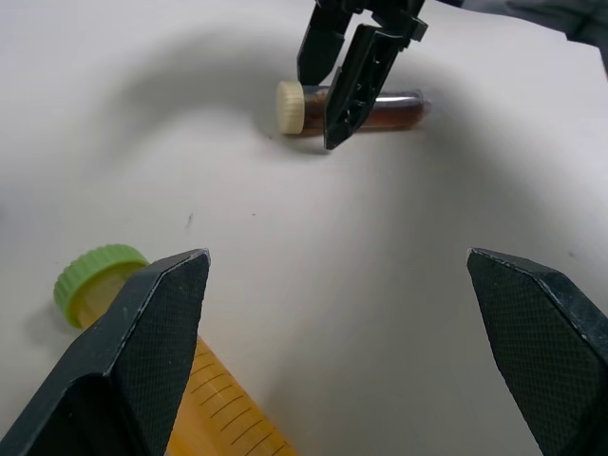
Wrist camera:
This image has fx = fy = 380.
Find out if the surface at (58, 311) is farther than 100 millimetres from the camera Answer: Yep.
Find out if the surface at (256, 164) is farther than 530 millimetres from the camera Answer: Nope.
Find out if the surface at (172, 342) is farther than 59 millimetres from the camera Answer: Yep.
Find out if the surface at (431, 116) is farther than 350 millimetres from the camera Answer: Nope.
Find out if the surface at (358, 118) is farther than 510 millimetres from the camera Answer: Nope.
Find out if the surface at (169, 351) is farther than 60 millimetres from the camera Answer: Yep.
